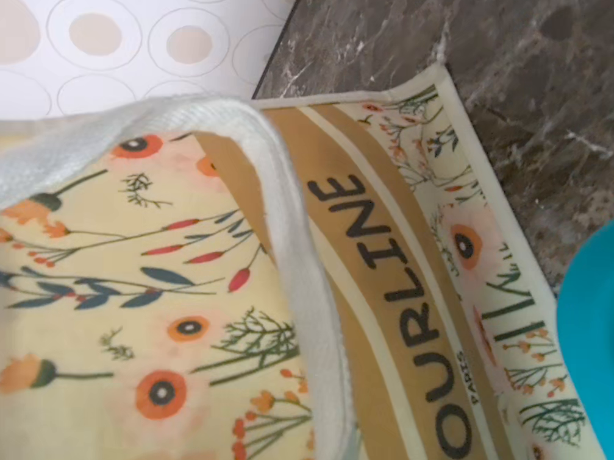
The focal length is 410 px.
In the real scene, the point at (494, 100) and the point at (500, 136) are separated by 2.1 cm, point to point.
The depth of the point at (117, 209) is 16.5 cm.
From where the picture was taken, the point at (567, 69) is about 23.7 cm away.
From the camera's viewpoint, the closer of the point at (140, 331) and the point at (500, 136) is the point at (140, 331).
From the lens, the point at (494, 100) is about 27.3 cm away.
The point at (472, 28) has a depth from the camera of 28.4 cm.
